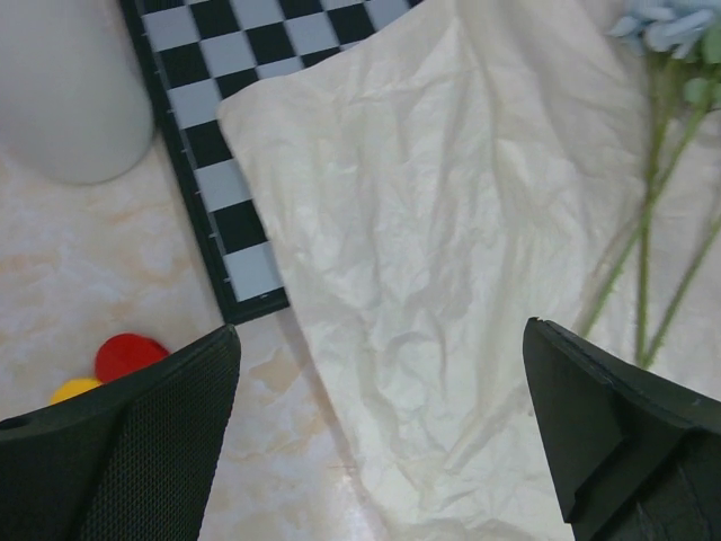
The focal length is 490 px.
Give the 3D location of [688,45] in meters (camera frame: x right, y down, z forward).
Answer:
(0.284, -0.195, 0.402)

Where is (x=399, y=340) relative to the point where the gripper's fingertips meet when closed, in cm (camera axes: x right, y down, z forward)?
(2.1, 3.3, 21.1)

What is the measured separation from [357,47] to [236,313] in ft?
0.75

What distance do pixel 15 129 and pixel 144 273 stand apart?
12.2 centimetres

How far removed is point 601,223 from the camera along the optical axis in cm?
39.8

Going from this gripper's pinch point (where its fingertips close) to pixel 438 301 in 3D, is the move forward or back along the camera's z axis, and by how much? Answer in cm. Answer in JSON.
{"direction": "forward", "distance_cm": 21.4}

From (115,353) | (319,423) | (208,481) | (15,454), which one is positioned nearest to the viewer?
(15,454)

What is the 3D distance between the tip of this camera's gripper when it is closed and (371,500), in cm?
23.5

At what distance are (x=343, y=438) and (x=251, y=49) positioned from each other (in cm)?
31.7

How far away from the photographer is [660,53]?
44.3 cm

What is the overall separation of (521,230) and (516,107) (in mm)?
105

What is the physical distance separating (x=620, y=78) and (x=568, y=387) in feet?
1.45

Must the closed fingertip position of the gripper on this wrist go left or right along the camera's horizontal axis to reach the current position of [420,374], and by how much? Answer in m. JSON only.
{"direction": "right", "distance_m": 0.036}

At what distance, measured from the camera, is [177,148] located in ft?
1.24

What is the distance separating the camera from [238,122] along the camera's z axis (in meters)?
0.37

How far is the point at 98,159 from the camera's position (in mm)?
357

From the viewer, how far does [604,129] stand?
1.384 ft

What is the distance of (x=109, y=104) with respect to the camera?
330 millimetres

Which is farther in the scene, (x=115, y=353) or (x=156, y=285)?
(x=156, y=285)

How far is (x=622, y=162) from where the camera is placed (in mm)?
417

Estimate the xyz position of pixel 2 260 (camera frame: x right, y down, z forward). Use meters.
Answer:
(-0.262, -0.007, 0.368)

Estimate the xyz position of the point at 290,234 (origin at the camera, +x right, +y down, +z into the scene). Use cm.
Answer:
(-5.1, -2.6, 35.8)

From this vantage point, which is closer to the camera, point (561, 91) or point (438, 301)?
point (438, 301)

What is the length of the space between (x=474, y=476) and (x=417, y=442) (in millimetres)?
52

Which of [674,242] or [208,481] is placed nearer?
[208,481]

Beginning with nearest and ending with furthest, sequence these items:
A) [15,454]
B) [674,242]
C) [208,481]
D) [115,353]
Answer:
[15,454] < [208,481] < [115,353] < [674,242]

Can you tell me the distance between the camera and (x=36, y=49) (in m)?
0.26
